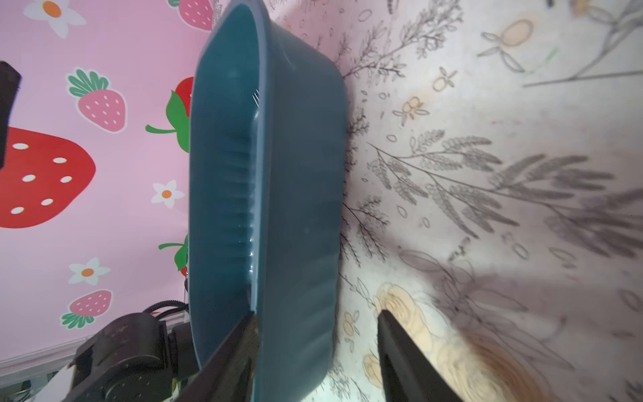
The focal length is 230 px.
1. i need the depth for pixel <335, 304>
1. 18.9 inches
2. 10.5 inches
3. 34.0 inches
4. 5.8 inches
4. 5.8 inches
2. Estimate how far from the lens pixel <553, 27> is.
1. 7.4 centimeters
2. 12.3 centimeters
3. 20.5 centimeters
1. 7.4 centimeters
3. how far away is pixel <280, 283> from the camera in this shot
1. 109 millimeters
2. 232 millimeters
1. 109 millimeters
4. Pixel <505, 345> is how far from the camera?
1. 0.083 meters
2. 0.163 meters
1. 0.083 meters
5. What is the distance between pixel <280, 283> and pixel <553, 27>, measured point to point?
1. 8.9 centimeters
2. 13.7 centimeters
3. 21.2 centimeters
2. 13.7 centimeters
